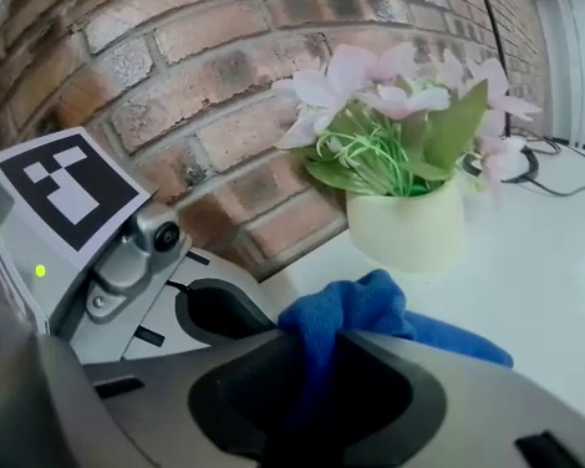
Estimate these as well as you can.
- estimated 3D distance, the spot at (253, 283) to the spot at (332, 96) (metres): 0.143
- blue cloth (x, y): (356, 306)
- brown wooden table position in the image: Not in this picture
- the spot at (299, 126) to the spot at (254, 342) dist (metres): 0.135
